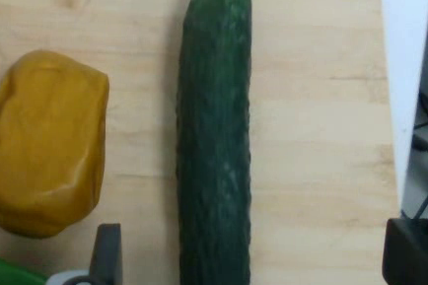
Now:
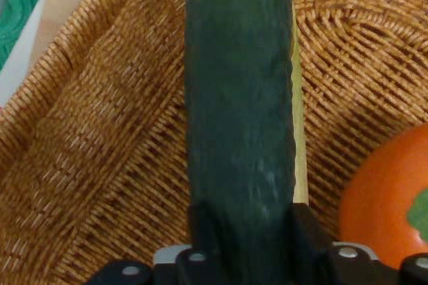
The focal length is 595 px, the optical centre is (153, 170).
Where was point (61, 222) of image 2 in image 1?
out of view
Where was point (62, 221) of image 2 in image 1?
out of view
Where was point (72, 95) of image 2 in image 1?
out of view
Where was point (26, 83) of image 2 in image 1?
out of view
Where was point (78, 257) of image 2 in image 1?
out of view
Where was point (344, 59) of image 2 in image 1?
out of view
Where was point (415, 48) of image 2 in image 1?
out of view
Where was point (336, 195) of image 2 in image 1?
out of view
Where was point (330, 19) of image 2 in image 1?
out of view
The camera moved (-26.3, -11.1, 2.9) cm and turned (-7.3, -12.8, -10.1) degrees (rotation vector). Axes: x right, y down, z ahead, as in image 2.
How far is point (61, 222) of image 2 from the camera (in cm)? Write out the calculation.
In image 1: out of view, so can't triangulate
Depth by eye: about 30.8 cm
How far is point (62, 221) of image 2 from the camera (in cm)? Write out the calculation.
In image 1: out of view, so can't triangulate
Depth by eye: about 30.8 cm
